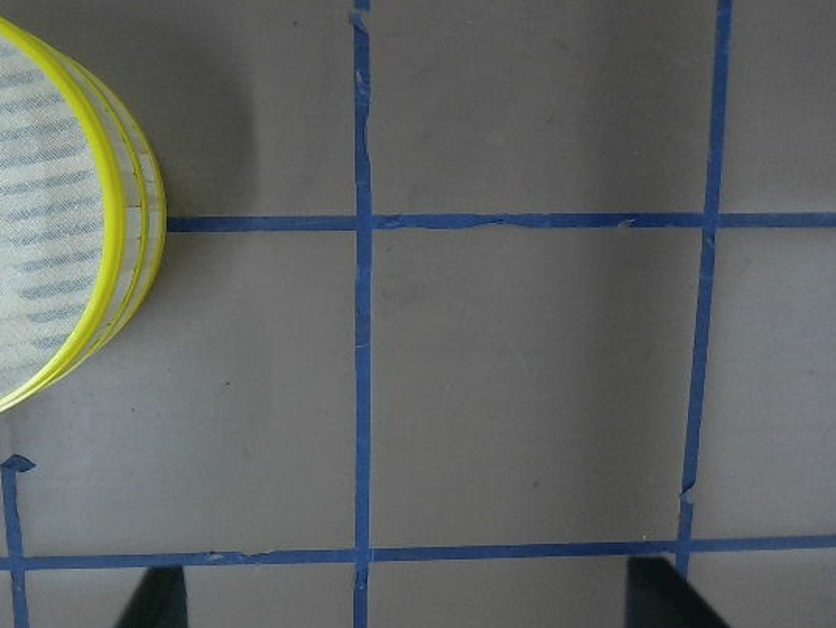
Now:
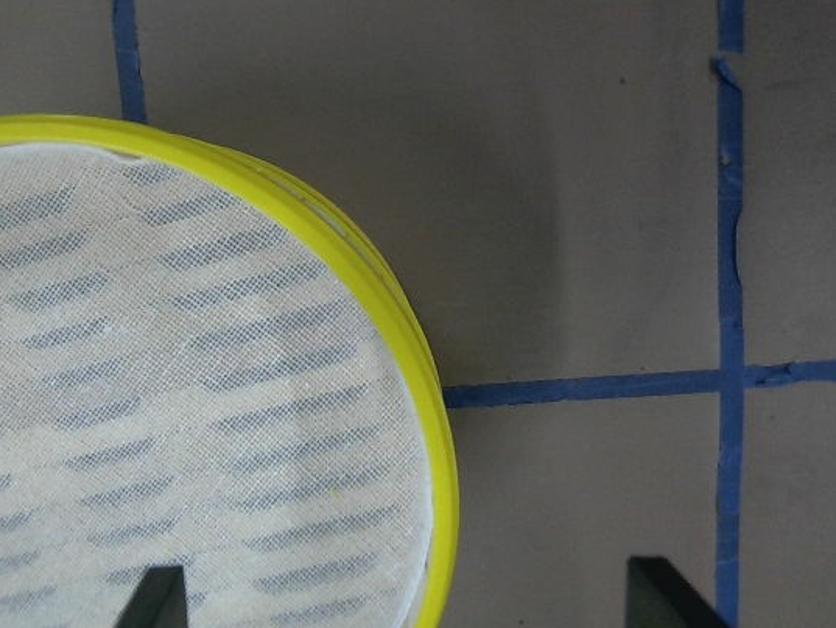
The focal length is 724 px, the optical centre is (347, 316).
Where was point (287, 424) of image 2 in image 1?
[41, 191]
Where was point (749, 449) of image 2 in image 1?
[375, 270]
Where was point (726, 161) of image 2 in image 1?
[359, 80]
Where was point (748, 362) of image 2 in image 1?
[374, 212]
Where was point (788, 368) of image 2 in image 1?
[398, 218]
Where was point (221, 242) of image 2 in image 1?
[5, 76]
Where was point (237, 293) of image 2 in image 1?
[12, 108]
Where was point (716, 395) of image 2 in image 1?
[354, 232]
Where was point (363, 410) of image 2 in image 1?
[86, 184]
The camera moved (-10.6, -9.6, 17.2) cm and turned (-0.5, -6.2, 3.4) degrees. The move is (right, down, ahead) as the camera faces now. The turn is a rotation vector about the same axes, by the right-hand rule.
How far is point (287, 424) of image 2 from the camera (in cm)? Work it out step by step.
Match in image 1: (41, 191)
Lens distortion: small
Without the rotation = (41, 191) rotated by (0.5, 6.2, -3.4) degrees = (123, 205)
Parallax in y = 205 - 424 = -219 px
Pixels from centre = 205 - 316 = -111 px
Depth = (focal length * move down - pixels from centre * move ahead) / parallax = (724 * (-9.6) - (-111) * 17.2) / (-219) = (-6950.4 - (-1909.2)) / (-219) = -5041.2 / (-219) = 23.0 cm
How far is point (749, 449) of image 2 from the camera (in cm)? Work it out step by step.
Match in image 1: (375, 270)
Lens distortion: small
Without the rotation = (375, 270) rotated by (0.5, 6.2, -3.4) degrees = (451, 259)
Parallax in x = 451 - 749 = -298 px
Pixels from centre = 451 - 347 = 104 px
Depth = (focal length * move right - pixels from centre * move ahead) / parallax = (724 * (-10.6) - 104 * 17.2) / (-298) = (-7674.4 - 1788.8) / (-298) = -9463.2 / (-298) = 31.8 cm
